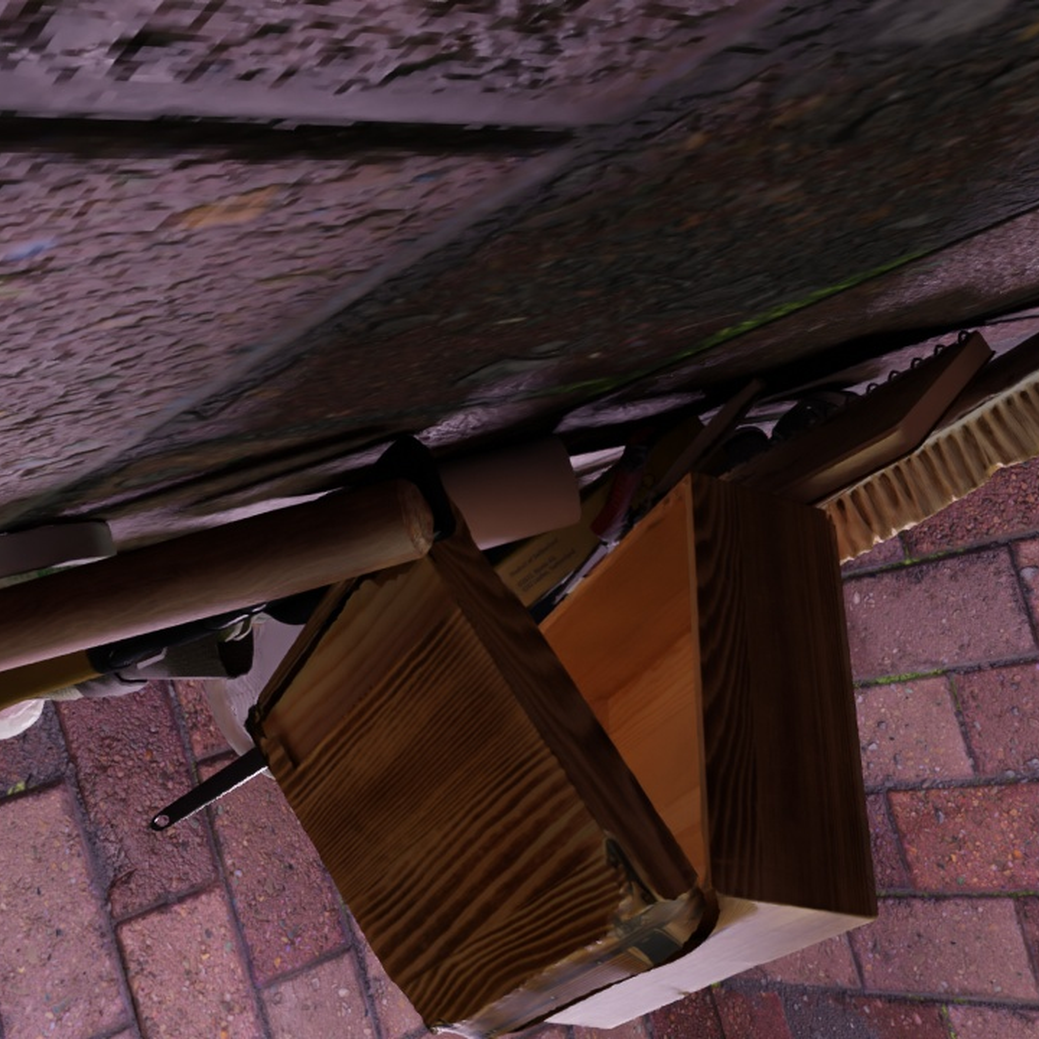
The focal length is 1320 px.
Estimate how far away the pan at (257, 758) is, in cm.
98.0
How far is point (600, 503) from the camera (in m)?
0.872
